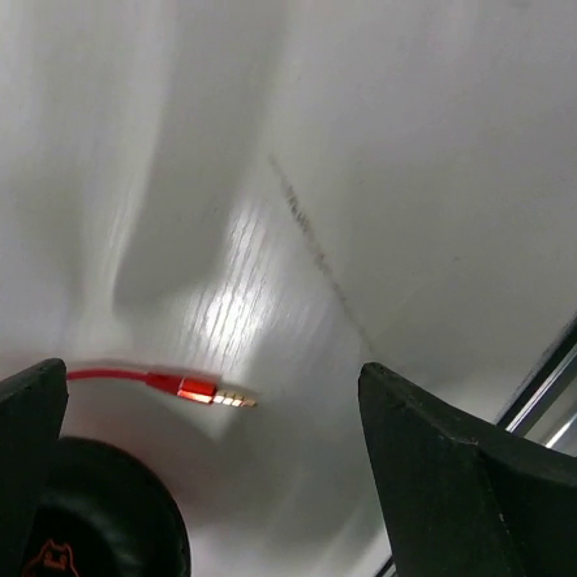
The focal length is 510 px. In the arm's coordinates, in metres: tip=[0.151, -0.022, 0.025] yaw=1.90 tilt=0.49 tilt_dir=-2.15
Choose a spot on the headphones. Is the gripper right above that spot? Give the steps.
Headphones: at (107, 552)
Where the gripper would land: (228, 345)
Error right in the image ≈ -0.031 m
Error up in the image ≈ -0.069 m
Image right, in the arm's axes = (cos(yaw), sin(yaw)) = (cos(1.90), sin(1.90)) = (-0.323, 0.946)
Image up, in the arm's axes = (-sin(yaw), cos(yaw)) = (-0.946, -0.323)
Move = error right × image right + error up × image up = -0.031 × (-0.323, 0.946) + (-0.069) × (-0.946, -0.323) = (0.075, -0.007) m
Goal = tip + move = (0.151, -0.022) + (0.075, -0.007) = (0.226, -0.029) m
Length of the move = √(0.075² + (-0.007)²) = 0.075 m
Lined up (within 0.02 m)? 0.075 ≥ 0.02, so no
